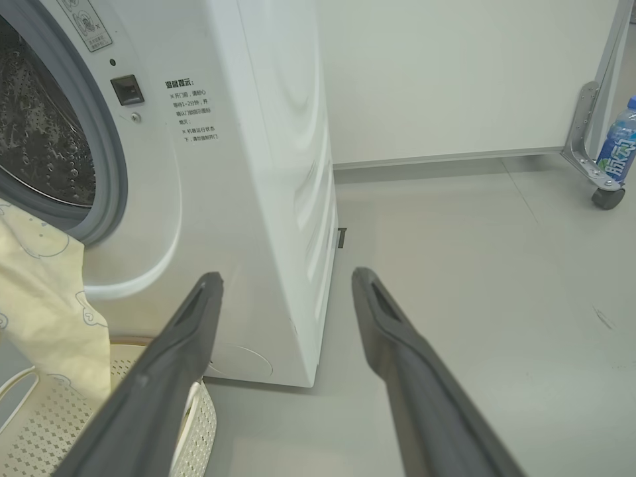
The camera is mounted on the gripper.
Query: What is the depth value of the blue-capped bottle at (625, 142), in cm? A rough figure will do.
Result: 78 cm
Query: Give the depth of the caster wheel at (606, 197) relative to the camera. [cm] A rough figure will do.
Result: 76 cm
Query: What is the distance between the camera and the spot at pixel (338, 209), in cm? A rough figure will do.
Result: 91 cm
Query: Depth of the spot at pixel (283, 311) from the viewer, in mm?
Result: 380 mm
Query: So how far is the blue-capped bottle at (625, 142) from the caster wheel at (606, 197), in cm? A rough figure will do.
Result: 14 cm
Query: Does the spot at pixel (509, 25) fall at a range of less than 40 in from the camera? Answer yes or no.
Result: Yes
